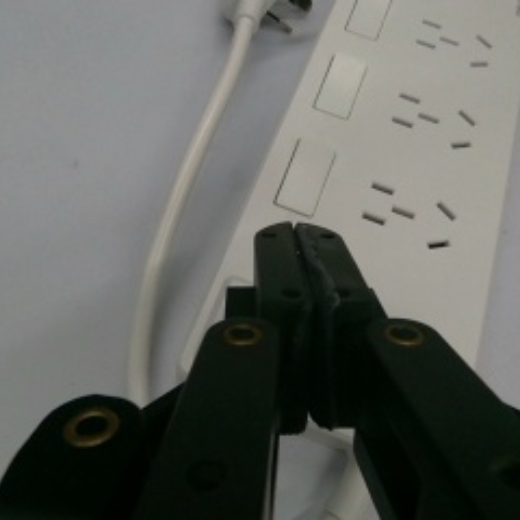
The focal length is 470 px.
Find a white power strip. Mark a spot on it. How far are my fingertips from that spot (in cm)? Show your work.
Where the fingertips would meet: at (304, 268), depth ≈ 11.2 cm
White power strip: at (388, 165), depth ≈ 16.7 cm
Ahead = object depth - fingertip depth = 16.7 - 11.2 = 5.5 cm
Right of the fingertips ≈ 3.5 cm
Down from the fingertips ≈ -3.6 cm
Straight-line distance = √(ahead² + right² + down²) = √(5.5² + 3.5² + (-3.6)²) = 7.4 cm
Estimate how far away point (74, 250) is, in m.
0.171
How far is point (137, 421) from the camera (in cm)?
6.0
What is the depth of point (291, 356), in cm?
8.1
